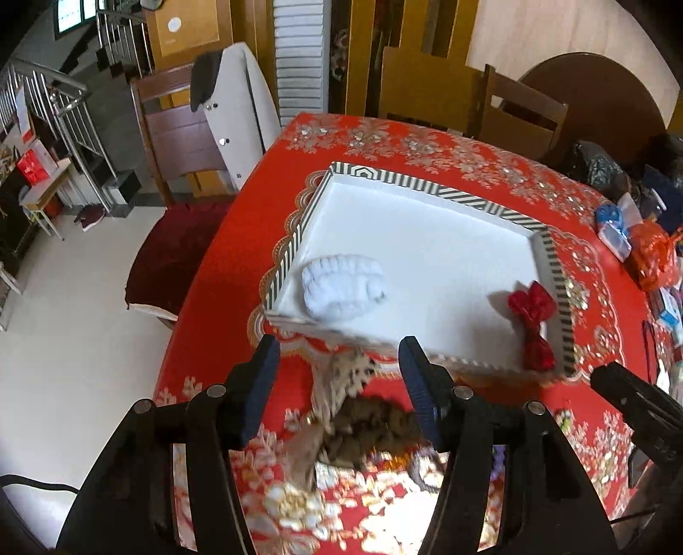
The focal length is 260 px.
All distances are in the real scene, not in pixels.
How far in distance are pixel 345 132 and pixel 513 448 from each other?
51.8 cm

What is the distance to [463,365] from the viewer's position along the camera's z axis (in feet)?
0.65

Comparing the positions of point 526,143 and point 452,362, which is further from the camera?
point 526,143

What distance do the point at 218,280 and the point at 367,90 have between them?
933 millimetres

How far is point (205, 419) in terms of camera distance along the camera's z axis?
0.06 metres

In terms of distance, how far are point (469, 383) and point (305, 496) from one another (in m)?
0.18

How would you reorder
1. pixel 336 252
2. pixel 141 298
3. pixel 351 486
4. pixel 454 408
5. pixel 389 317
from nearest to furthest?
pixel 454 408, pixel 351 486, pixel 389 317, pixel 336 252, pixel 141 298

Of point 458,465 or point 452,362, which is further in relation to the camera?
point 452,362

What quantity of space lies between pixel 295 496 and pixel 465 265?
0.30 metres

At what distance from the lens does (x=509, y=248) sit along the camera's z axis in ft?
1.01

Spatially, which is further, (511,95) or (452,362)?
(511,95)

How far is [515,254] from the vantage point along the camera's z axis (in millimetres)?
302

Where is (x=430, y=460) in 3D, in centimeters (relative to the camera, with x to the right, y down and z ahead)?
(8.0, 15.7, 17.9)

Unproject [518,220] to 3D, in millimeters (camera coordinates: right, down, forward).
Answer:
(256, -85, 305)

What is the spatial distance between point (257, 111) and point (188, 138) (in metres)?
0.24

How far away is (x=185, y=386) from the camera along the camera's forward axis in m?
0.20

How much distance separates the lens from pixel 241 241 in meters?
0.30

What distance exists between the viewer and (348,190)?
0.34 meters

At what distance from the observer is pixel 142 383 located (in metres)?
0.83

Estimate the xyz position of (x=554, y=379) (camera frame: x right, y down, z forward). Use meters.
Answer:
(0.227, 0.105, 0.192)

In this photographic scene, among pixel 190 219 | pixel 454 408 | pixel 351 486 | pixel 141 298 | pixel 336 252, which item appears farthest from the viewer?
pixel 190 219

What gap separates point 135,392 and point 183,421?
1193mm

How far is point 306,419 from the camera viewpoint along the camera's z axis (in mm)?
198
